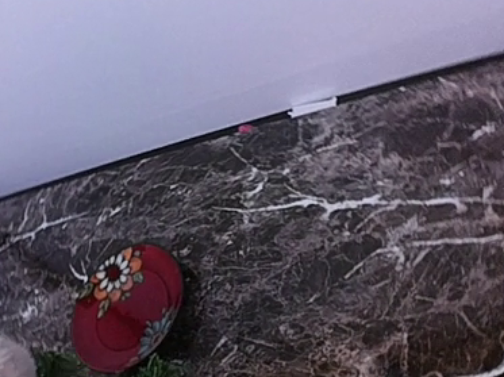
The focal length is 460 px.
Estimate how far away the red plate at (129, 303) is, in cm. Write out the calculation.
Actual span ≈ 15.1 cm
Opposite edges: (95, 369), (156, 248)
Span in the image = √((156 − 95)² + (369 − 248)²) = 136 px
Distance from the camera = focal length × actual span / span in the image = 460 × 15.1 / 136 = 51.1 cm
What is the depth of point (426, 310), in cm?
32.9
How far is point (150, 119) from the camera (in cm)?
65.9
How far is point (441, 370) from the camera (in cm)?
29.3
